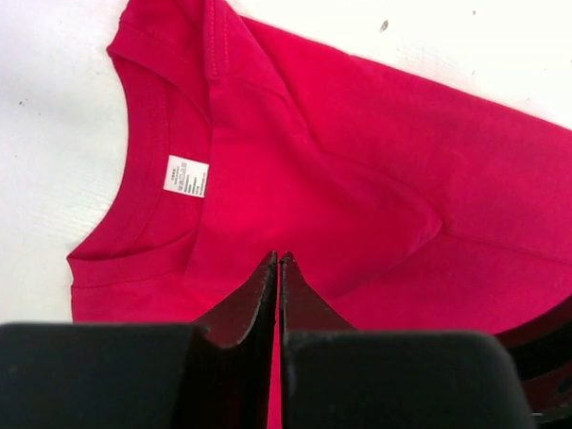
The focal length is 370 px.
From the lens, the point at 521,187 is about 30 cm away.
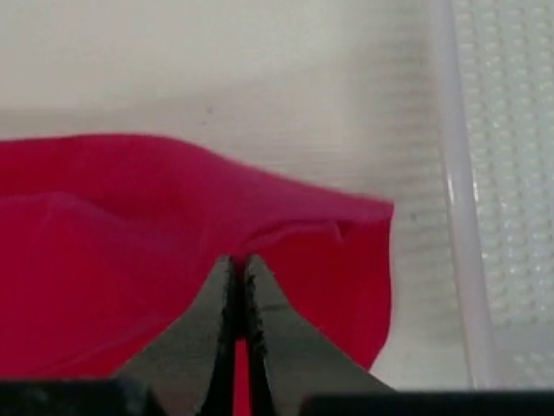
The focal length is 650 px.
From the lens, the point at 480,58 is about 41 cm away.
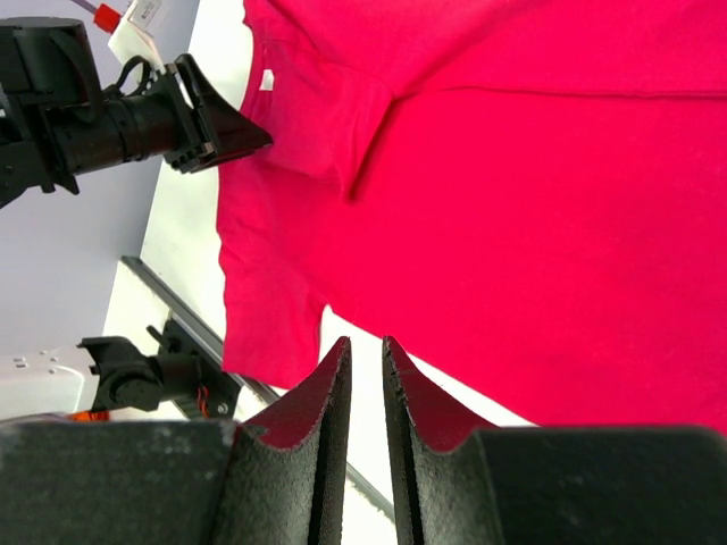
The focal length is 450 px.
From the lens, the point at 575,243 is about 33 cm away.
